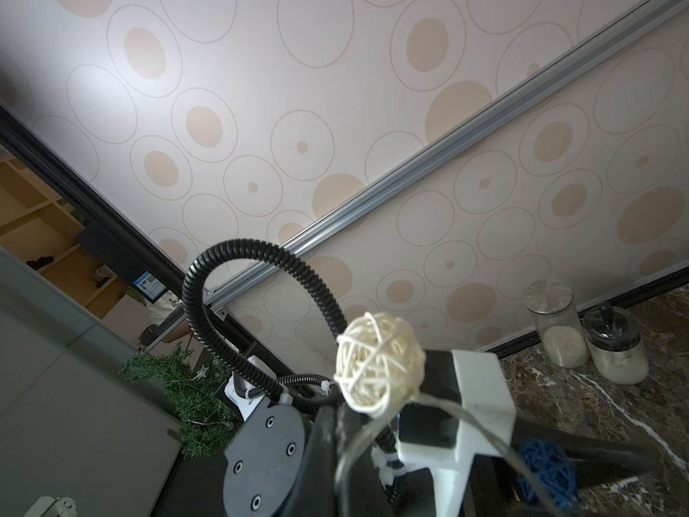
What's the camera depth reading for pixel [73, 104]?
The camera is 44.0 cm from pixel [73, 104].
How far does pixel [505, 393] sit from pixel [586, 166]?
It's about 54.0 cm.
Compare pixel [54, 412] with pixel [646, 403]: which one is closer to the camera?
Should be pixel [646, 403].
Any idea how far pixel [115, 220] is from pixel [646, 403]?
I'd say 91.6 cm.
